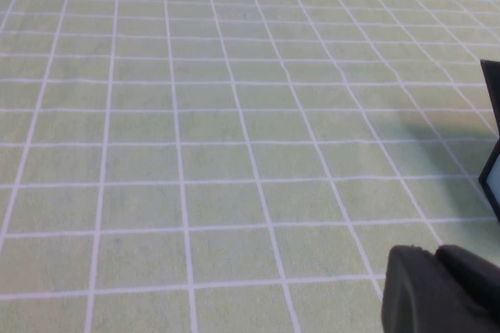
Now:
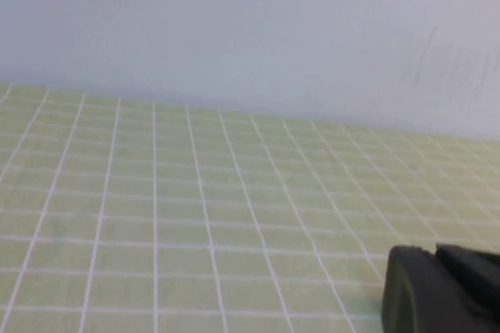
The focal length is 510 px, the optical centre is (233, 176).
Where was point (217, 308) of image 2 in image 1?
[242, 140]
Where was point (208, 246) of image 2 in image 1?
[229, 82]
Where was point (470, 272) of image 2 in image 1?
on the gripper
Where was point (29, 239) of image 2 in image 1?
[39, 81]
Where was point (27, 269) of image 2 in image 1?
[41, 110]
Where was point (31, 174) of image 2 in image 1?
[34, 18]
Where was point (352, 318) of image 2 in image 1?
[386, 143]
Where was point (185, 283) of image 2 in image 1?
[207, 117]
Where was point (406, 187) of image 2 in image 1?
[445, 14]
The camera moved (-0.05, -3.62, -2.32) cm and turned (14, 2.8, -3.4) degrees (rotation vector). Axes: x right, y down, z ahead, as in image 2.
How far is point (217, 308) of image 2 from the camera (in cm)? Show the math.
In image 1: (242, 140)
Lens distortion: small
Corrected for the turn = (242, 140) rotated by (-14, -2.8, 3.4) degrees = (215, 265)
Parallax in y = 265 - 308 = -43 px
Pixels from centre = 265 - 176 = 89 px
Depth = (focal length * move down - pixels from centre * move ahead) / parallax = (510 * (-3.62) - 89 * (-2.32)) / (-43) = (-1846.2 - (-206.48)) / (-43) = -1639.72 / (-43) = 38.1 cm
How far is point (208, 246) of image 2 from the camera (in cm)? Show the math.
In image 1: (229, 82)
Lens distortion: small
Corrected for the turn = (229, 82) rotated by (-14, -2.8, 3.4) degrees = (206, 207)
Parallax in y = 207 - 246 = -39 px
Pixels from centre = 207 - 176 = 31 px
Depth = (focal length * move down - pixels from centre * move ahead) / parallax = (510 * (-3.62) - 31 * (-2.32)) / (-39) = (-1846.2 - (-71.92)) / (-39) = -1774.28 / (-39) = 45.5 cm
